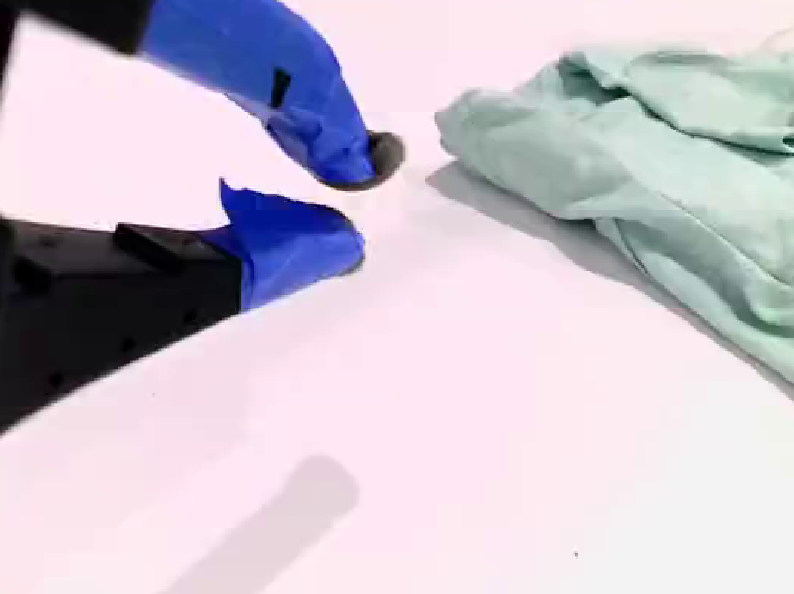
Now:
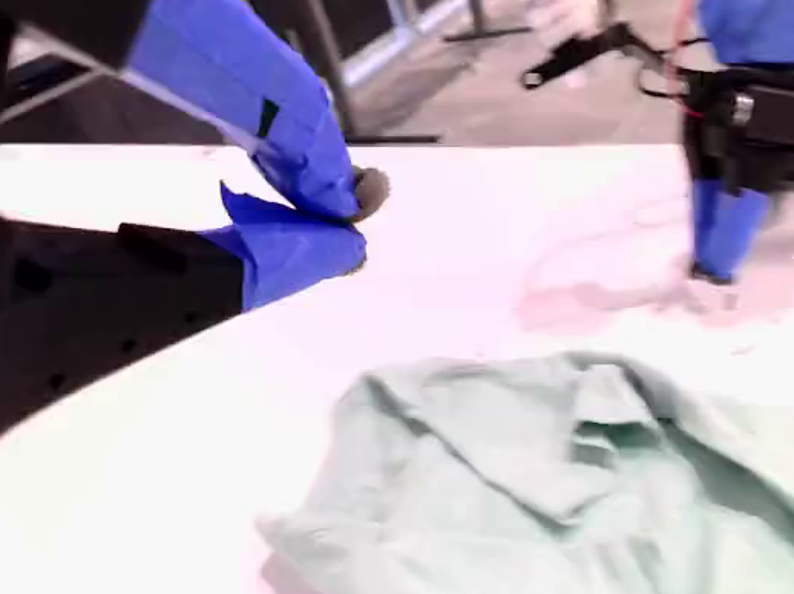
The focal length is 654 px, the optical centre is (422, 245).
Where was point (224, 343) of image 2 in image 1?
[384, 66]
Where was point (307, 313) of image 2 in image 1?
[479, 51]
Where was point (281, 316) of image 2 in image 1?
[449, 53]
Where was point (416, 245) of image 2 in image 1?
[617, 12]
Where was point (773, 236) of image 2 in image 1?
out of view
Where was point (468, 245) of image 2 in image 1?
[684, 11]
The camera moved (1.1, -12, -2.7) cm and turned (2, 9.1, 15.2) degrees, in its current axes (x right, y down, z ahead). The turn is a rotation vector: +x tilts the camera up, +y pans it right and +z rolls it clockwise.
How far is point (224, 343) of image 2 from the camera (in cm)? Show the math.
In image 1: (384, 66)
Lens distortion: too large to triangulate
Estimated depth ≈ 32.6 cm
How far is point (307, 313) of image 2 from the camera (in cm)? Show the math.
In image 1: (479, 51)
Lens distortion: too large to triangulate
Estimated depth ≈ 32.6 cm
